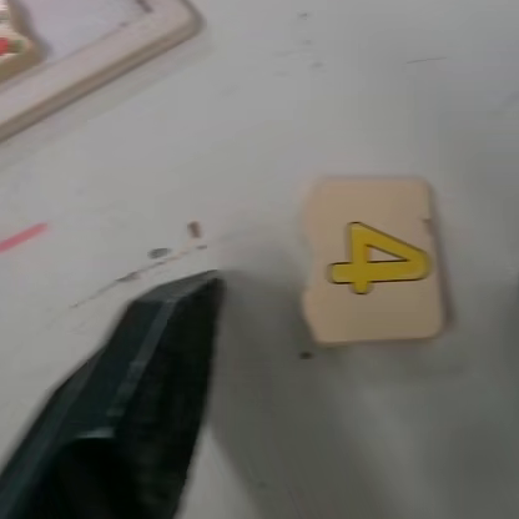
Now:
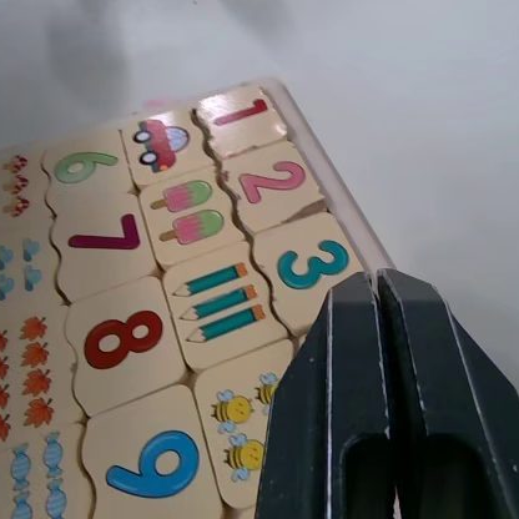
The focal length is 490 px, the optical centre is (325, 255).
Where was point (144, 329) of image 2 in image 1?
out of view
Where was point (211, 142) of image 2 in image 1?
out of view
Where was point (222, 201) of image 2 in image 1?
out of view
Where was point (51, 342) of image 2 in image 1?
out of view
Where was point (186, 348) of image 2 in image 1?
out of view
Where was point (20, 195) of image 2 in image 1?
out of view
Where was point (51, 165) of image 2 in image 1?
out of view
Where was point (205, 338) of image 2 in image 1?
out of view
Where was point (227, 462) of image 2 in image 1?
out of view
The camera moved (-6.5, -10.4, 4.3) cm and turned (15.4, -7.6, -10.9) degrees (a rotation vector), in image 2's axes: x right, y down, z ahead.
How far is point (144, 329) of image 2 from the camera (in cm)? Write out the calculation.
Same point in image 1: out of view, so can't triangulate
Depth ≈ 13.6 cm
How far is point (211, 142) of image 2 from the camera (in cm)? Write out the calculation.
Same point in image 1: out of view, so can't triangulate
Depth ≈ 17.9 cm
